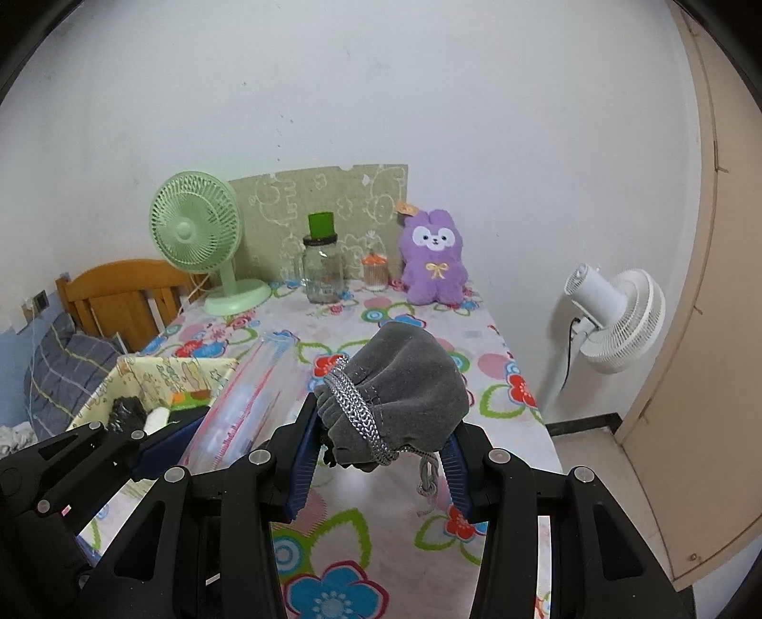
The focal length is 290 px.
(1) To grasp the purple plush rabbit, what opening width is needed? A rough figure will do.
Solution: 12cm
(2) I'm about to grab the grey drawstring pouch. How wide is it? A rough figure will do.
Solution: 5cm
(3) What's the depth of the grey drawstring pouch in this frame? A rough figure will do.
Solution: 10cm
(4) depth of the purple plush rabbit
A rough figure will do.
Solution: 57cm
